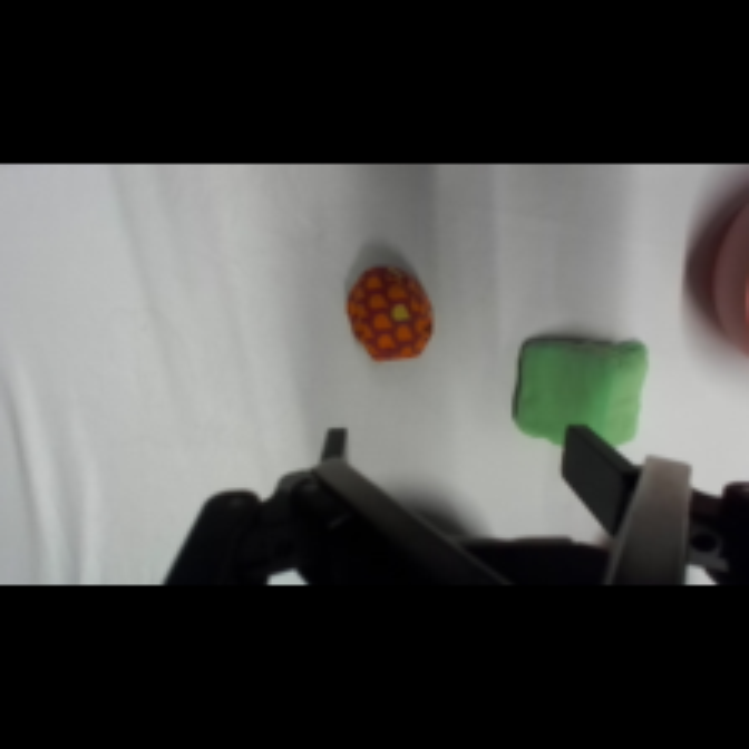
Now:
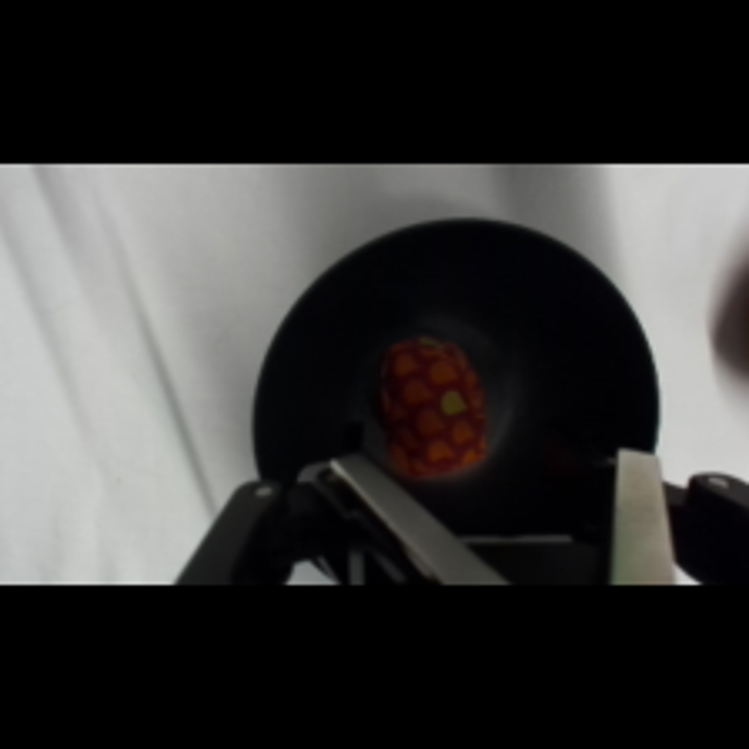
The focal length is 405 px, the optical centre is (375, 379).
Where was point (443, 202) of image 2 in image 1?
[430, 477]
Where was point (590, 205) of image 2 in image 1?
[517, 488]
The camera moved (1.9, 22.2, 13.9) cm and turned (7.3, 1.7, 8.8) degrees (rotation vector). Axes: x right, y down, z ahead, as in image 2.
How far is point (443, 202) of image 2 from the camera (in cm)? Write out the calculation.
In image 1: (430, 477)
Lens distortion: small
Corrected for the turn = (430, 477) rotated by (-7.3, -1.7, -8.8) degrees = (439, 524)
Shift in y = 524 - 202 = 322 px
Pixels from centre = 524 - 379 = 145 px
Depth = (focal length × move down - pixels from centre × move ahead) / shift = (405 × 22.2 - 145 × 13.9) / 322 = (8991 - 2015.5) / 322 = 6975.5 / 322 = 21.7 cm
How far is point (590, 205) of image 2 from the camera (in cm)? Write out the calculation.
In image 1: (517, 488)
Lens distortion: small
Corrected for the turn = (517, 488) rotated by (-7.3, -1.7, -8.8) degrees = (528, 521)
Shift in y = 521 - 205 = 316 px
Pixels from centre = 521 - 379 = 142 px
Depth = (focal length × move down - pixels from centre × move ahead) / shift = (405 × 22.2 - 142 × 13.9) / 316 = (8991 - 1973.8) / 316 = 7017.2 / 316 = 22.2 cm
